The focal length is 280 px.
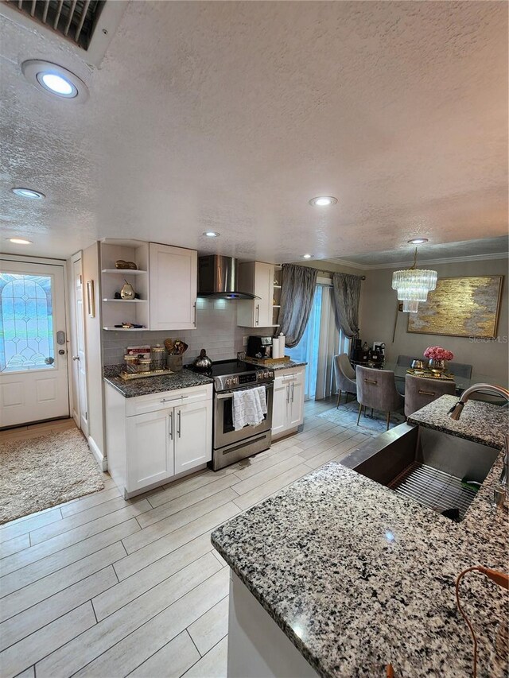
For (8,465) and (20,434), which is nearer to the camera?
(8,465)

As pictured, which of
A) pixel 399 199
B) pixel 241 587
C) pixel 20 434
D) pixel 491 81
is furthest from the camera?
pixel 20 434

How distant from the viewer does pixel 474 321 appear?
177 inches

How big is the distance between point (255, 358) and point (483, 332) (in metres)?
3.62

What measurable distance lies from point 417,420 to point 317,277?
11.7 ft

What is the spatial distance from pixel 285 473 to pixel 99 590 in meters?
1.80

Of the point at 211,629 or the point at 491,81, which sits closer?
the point at 491,81

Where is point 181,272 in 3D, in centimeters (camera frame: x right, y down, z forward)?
(-76, -70, 296)

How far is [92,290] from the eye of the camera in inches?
113

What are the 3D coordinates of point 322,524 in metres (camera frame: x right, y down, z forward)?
(0.22, 0.60, 0.92)

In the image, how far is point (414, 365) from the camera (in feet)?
14.1

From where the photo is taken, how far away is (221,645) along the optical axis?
1.47 metres

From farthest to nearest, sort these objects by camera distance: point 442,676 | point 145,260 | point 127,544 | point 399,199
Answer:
point 145,260, point 127,544, point 399,199, point 442,676

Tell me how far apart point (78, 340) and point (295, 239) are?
3099 mm

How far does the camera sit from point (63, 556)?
75.9 inches

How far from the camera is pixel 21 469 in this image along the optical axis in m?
2.83

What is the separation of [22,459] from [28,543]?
132cm

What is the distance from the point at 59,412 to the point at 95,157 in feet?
13.6

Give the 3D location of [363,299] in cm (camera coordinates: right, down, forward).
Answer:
(228, -84, 592)

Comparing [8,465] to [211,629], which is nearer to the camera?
[211,629]

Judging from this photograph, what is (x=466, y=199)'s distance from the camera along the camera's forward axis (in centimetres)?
145

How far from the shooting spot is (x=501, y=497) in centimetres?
103

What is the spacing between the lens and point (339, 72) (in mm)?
684
